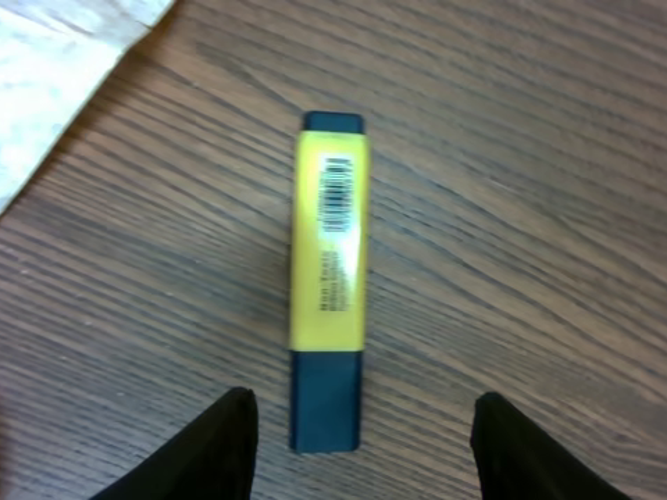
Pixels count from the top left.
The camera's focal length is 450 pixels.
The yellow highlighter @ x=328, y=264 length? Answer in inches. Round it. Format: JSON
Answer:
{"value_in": 5}
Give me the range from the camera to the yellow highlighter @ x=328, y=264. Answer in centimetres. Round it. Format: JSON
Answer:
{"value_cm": 15}
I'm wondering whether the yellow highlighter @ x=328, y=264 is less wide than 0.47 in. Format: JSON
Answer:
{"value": false}
